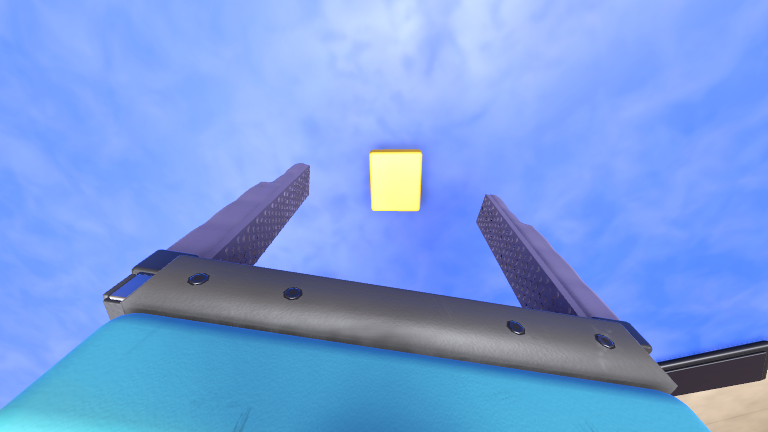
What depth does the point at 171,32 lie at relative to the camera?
213 mm

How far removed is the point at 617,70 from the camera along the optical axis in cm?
21.0

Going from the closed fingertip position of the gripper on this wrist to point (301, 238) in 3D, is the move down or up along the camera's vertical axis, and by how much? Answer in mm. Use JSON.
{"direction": "down", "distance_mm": 39}

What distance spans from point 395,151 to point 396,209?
52 millimetres

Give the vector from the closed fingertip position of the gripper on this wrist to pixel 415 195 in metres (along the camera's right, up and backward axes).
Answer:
(0.019, 0.002, -0.040)

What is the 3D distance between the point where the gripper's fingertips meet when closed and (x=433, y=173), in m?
0.062

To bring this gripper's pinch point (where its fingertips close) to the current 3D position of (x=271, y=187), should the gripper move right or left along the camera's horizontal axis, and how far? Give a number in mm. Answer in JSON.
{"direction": "left", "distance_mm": 70}

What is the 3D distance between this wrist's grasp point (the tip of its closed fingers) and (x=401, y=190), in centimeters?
3.9

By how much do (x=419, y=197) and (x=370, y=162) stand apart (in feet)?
0.175

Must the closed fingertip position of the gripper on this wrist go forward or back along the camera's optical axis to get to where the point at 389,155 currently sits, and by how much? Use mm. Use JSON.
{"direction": "forward", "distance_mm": 25}

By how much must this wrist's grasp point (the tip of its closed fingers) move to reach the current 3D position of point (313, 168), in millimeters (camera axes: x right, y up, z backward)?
(-73, 27, -48)

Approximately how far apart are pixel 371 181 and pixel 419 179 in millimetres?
42

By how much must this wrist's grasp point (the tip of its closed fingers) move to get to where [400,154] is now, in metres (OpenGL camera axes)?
(0.005, 0.035, -0.025)

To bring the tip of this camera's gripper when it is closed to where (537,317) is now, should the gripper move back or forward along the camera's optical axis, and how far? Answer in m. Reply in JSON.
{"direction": "back", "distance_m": 0.130}

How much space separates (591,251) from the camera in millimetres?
280

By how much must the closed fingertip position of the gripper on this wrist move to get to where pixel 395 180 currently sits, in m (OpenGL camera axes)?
(0.001, 0.015, -0.035)

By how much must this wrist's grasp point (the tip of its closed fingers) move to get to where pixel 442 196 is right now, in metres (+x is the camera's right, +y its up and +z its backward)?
(0.046, 0.002, -0.054)

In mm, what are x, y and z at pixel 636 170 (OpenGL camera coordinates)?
(220, 40, -242)

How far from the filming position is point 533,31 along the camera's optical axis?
0.663 ft

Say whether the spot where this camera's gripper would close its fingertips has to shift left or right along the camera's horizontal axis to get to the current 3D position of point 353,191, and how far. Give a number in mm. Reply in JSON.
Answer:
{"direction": "left", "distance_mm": 38}
